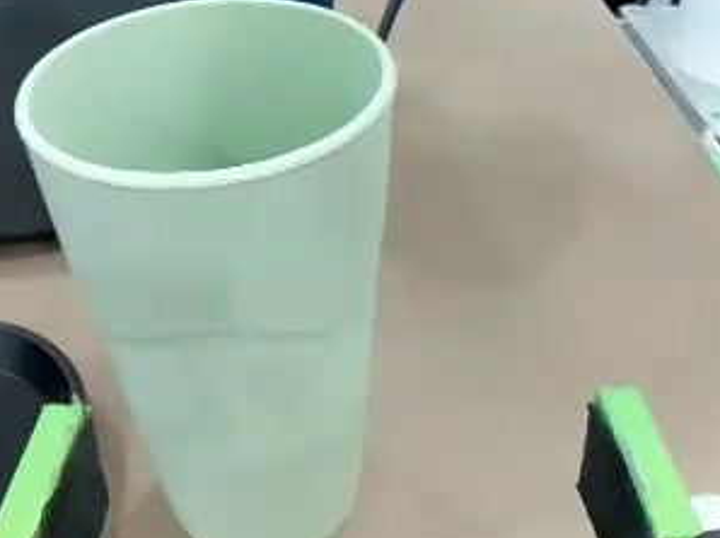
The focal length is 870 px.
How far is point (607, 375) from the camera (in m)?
0.328
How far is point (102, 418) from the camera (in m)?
0.316
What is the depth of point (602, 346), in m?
0.340
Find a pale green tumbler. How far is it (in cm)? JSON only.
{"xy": [206, 138], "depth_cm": 24.9}
